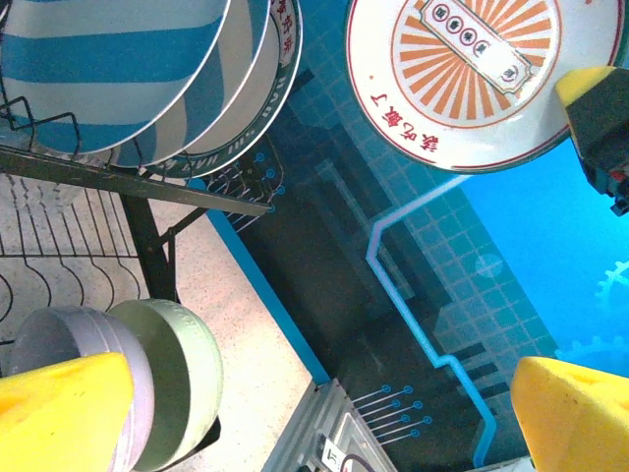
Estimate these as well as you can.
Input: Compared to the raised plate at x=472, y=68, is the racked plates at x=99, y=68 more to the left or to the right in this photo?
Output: Left.
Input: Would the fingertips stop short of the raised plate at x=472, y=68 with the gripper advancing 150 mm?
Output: Yes.
